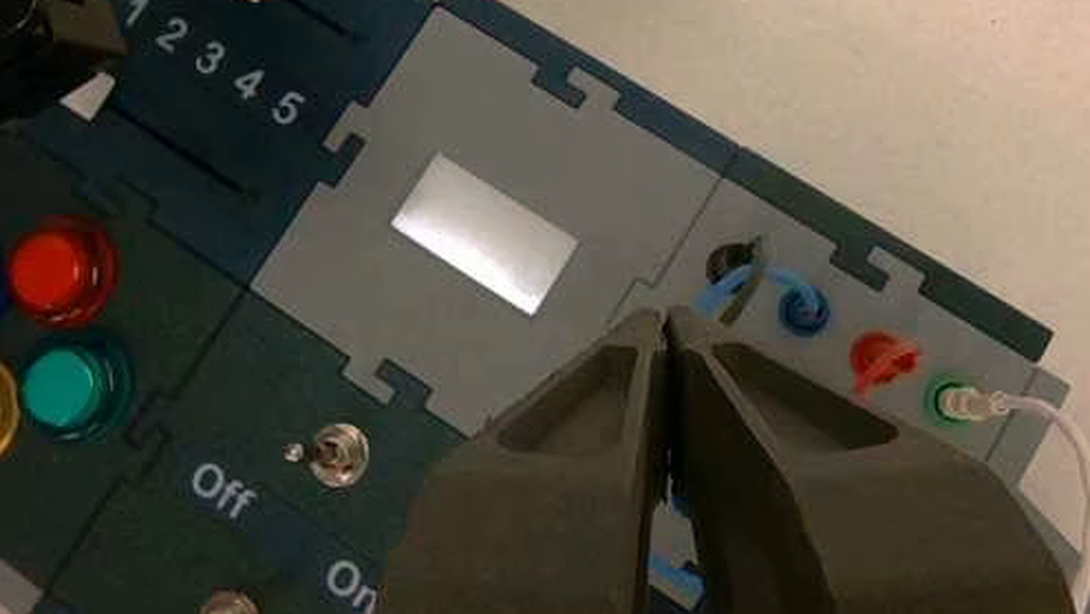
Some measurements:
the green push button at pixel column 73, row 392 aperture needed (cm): 2.6
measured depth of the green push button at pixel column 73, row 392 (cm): 25.6
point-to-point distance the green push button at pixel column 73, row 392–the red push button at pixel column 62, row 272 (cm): 3.3
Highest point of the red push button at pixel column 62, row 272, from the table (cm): 9.6
